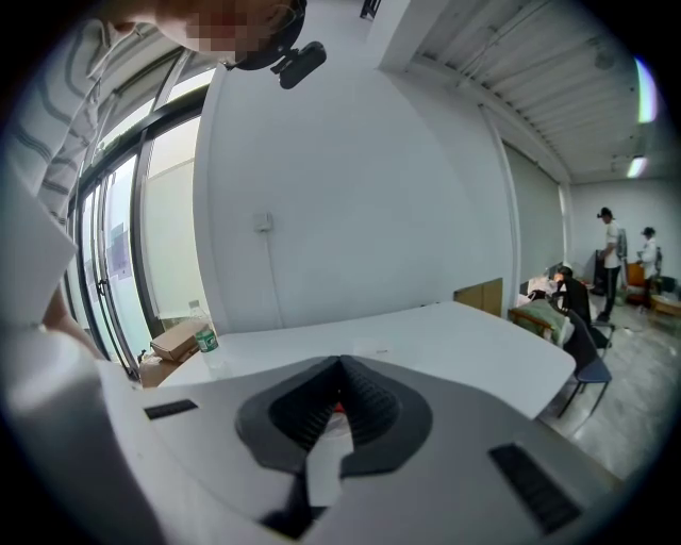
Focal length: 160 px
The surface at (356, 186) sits 73.5 cm from the camera.
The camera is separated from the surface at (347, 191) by 73.0 cm.
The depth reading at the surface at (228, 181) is 62.0 cm.
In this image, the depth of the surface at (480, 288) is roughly 98.1 cm.
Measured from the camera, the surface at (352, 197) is 73.9 cm away.
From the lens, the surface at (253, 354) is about 48.0 cm away.
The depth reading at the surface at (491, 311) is 103.7 cm.
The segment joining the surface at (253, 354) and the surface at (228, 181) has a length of 78.4 cm.
